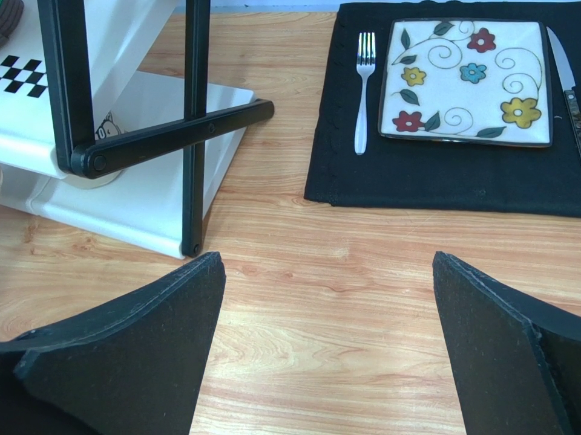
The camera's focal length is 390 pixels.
Estimate the left/right move needed to align the gripper with the black shelf post located at (89, 157). Round it. Tell me briefly.

Approximately 17 cm to the left.

In gripper-forward terms, how far away is the black shelf post located at (89, 157) from the tips? Round it. Tell me briefly.

Looks like 13 cm.

